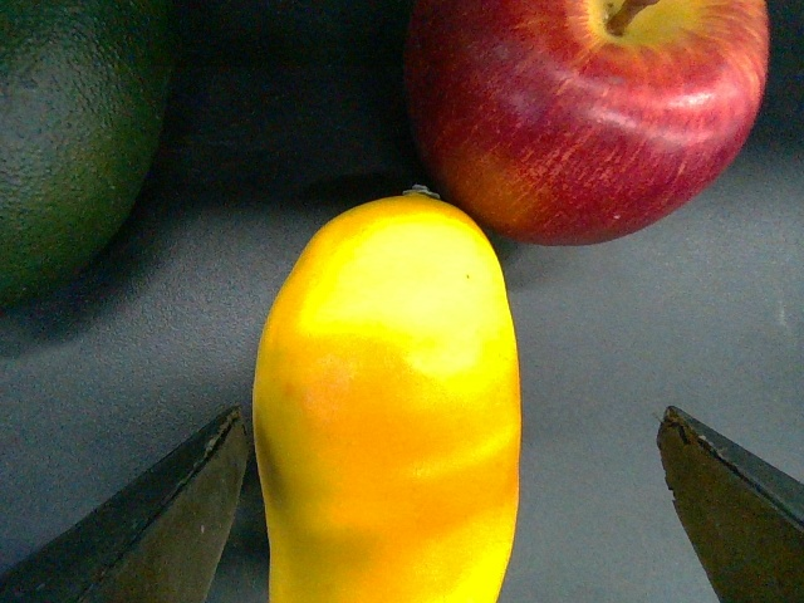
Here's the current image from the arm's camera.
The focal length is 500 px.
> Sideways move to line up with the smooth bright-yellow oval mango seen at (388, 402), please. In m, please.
left: 0.010 m
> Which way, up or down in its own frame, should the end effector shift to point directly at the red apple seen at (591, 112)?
up
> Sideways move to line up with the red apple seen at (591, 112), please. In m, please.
right: 0.024 m
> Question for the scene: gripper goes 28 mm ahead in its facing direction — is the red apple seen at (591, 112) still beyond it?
no
